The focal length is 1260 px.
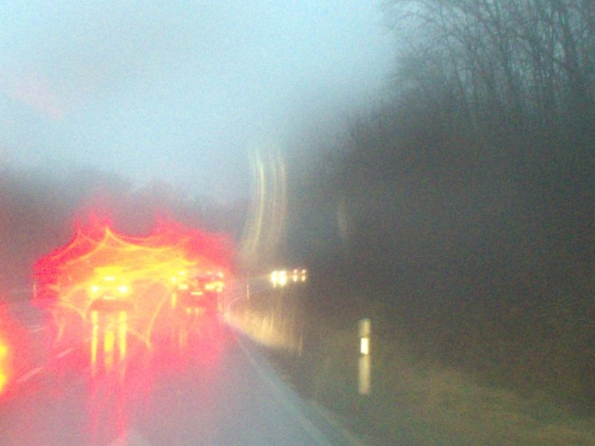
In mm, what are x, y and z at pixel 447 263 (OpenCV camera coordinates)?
(4096, 1066, 35079)

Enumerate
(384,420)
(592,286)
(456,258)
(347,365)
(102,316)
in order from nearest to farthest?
(384,420) < (347,365) < (592,286) < (456,258) < (102,316)

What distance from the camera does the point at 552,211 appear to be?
26.2 meters

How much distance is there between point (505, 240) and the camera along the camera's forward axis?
29.0 meters

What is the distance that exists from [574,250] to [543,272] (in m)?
0.88

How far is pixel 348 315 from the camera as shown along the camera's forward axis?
53.9ft

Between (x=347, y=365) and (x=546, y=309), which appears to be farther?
(x=546, y=309)

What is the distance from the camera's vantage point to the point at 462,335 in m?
28.3

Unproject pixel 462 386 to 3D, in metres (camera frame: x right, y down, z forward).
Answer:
(2.20, 2.11, 17.12)

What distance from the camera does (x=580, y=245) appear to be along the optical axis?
23195 millimetres

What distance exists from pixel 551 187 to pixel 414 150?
1615cm

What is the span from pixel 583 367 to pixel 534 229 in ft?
18.6

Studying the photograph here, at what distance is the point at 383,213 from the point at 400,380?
26185 mm

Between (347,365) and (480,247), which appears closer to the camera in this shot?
(347,365)

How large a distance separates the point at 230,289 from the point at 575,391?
33287mm

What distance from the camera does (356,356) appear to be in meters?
16.3

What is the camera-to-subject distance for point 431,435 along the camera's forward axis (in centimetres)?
1235

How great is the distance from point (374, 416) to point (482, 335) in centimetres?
1388

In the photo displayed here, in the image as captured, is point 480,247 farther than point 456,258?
No

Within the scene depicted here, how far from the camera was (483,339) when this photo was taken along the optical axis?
2722cm

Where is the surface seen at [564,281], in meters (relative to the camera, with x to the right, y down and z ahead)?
(4.66, 0.98, 22.52)

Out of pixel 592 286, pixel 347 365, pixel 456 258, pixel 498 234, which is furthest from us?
pixel 456 258

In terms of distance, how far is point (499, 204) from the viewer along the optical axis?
93.7 feet
